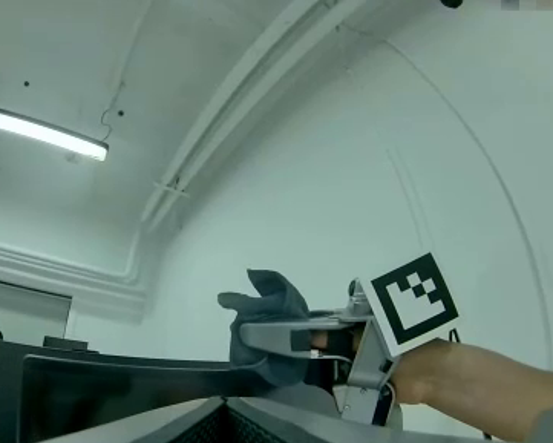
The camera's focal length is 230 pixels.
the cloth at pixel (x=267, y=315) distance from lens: 0.2m
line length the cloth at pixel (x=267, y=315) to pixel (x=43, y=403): 0.2m
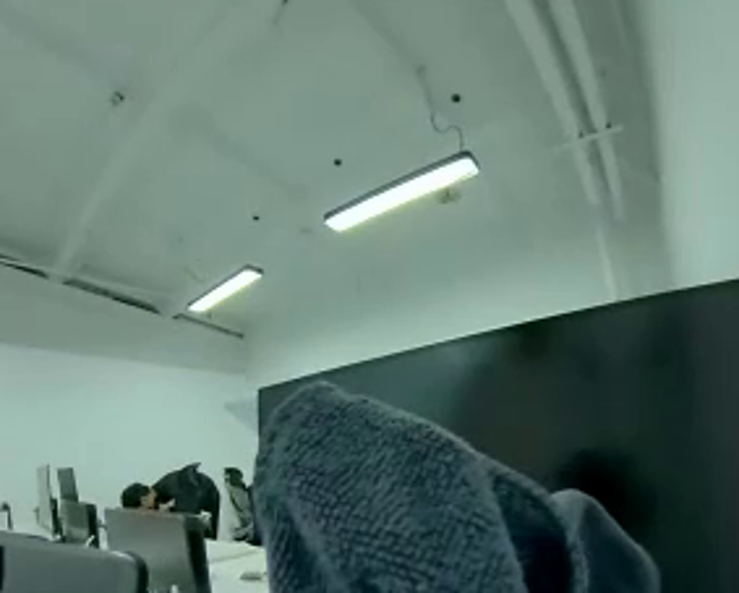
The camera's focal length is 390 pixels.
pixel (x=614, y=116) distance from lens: 2.4m
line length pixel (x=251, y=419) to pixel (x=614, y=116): 5.5m
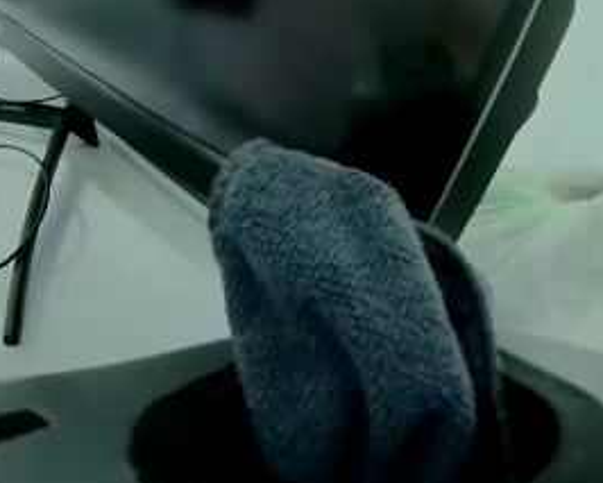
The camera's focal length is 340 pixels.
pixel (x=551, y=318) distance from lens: 0.2m
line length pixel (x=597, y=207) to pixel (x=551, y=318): 0.1m
